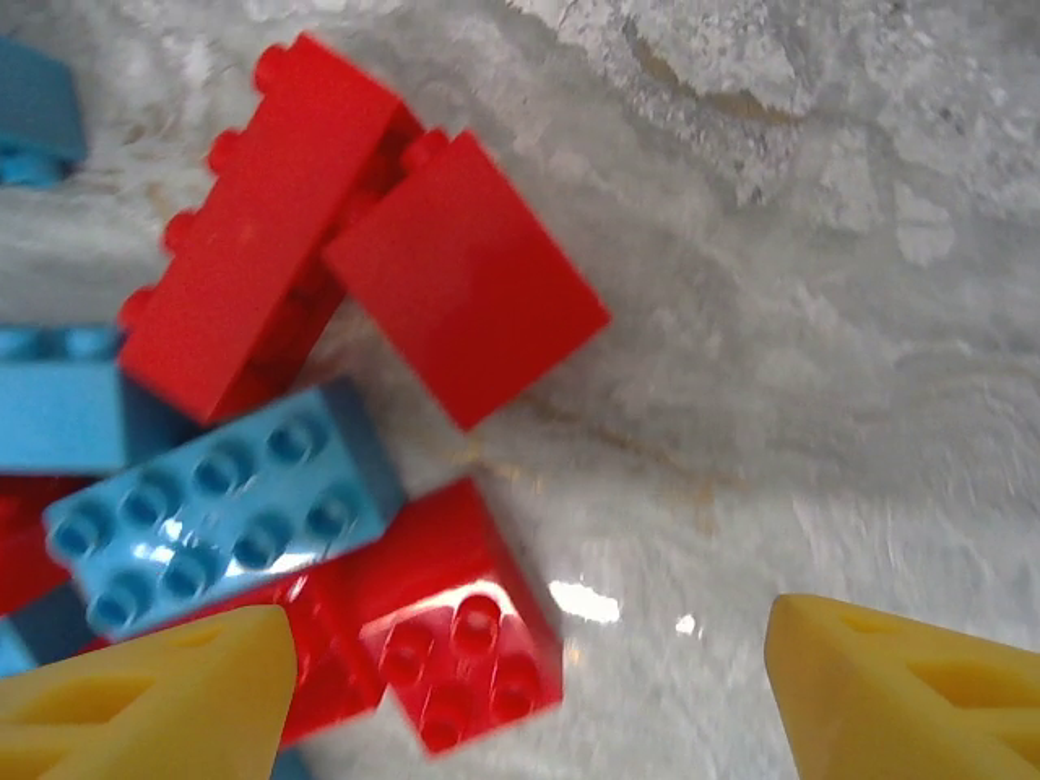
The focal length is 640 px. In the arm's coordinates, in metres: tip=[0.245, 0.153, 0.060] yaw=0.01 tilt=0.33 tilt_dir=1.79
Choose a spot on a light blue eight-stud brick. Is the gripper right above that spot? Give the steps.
Light blue eight-stud brick: at (220, 506)
Where the gripper would land: (542, 524)
Gap right in the picture ≈ -0.062 m
Gap up in the picture ≈ 0.010 m
Picture right, in the arm's axes = (cos(yaw), sin(yaw)) = (cos(0.01), sin(0.01)) = (1.000, 0.010)
Picture up, in the arm's axes = (-sin(yaw), cos(yaw)) = (-0.010, 1.000)
Move = gap right · picture right + gap up · picture up = -0.062 · (1.000, 0.010) + 0.010 · (-0.010, 1.000) = (-0.062, 0.009) m
Target = tip + move = (0.245, 0.153) + (-0.062, 0.009) = (0.183, 0.162) m
Distance to move = √((-0.062)² + 0.009²) = 0.063 m
Lined up (within 0.02 m)? 0.063 ≥ 0.02, so no
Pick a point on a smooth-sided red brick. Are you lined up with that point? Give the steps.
Smooth-sided red brick: at (463, 299)
Where the gripper would land: (542, 524)
Gap right in the picture ≈ -0.011 m
Gap up in the picture ≈ 0.049 m
Picture right, in the arm's axes = (cos(yaw), sin(yaw)) = (cos(0.01), sin(0.01)) = (1.000, 0.010)
Picture up, in the arm's axes = (-sin(yaw), cos(yaw)) = (-0.010, 1.000)
Move = gap right · picture right + gap up · picture up = -0.011 · (1.000, 0.010) + 0.049 · (-0.010, 1.000) = (-0.011, 0.049) m
Target = tip + move = (0.245, 0.153) + (-0.011, 0.049) = (0.234, 0.202) m
Distance to move = √((-0.011)² + 0.049²) = 0.050 m
Lined up (within 0.02 m)? 0.050 ≥ 0.02, so no
